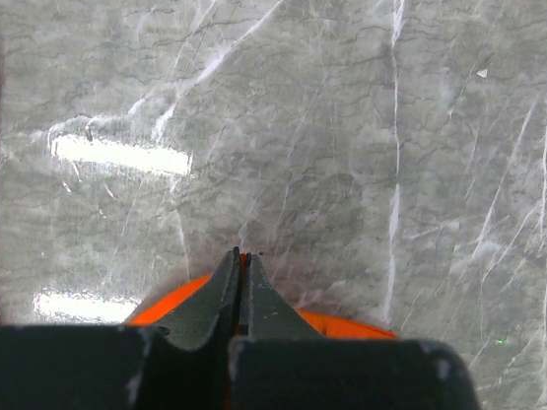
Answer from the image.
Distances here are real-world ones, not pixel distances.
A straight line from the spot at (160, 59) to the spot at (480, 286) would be 234 mm long.
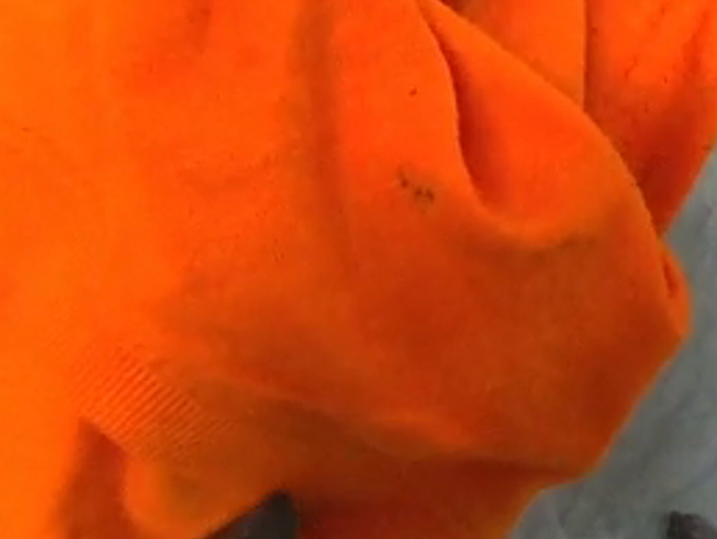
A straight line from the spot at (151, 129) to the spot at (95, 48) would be 11 mm long.
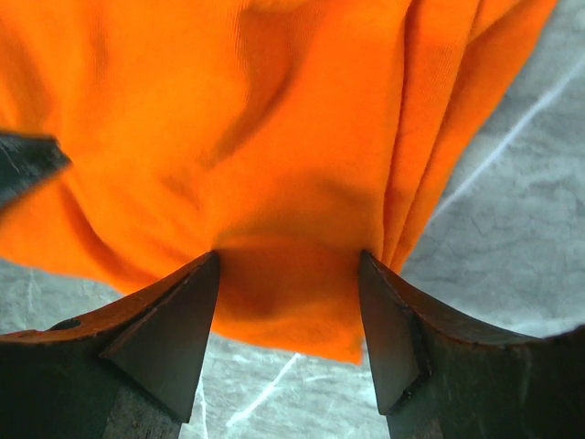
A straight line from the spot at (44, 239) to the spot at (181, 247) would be 68 mm long.
